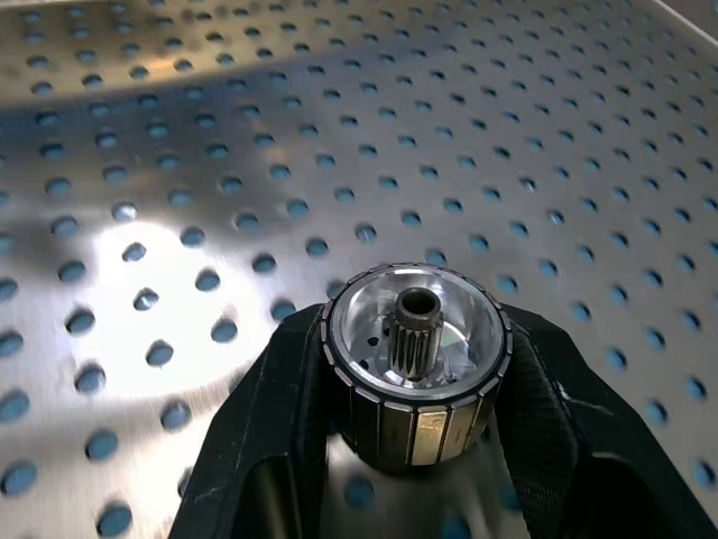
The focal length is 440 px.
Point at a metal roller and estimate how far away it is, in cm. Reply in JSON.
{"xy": [415, 359], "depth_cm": 7.8}
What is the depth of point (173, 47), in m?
0.178
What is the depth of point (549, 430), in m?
0.066
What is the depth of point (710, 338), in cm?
12.3
